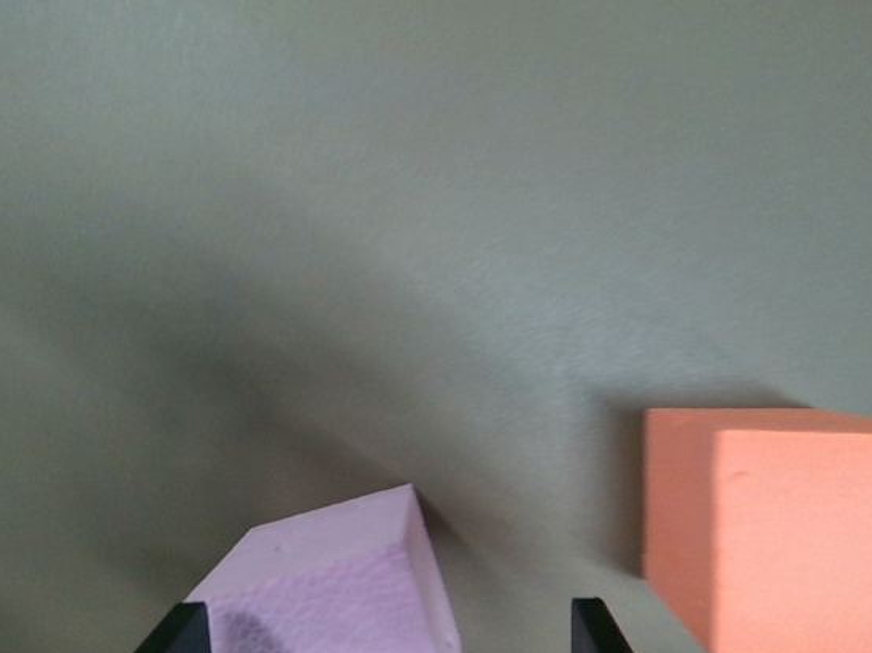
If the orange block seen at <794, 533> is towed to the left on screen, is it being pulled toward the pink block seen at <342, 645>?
yes
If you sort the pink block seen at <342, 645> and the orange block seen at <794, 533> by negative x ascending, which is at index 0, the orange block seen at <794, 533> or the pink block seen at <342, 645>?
the orange block
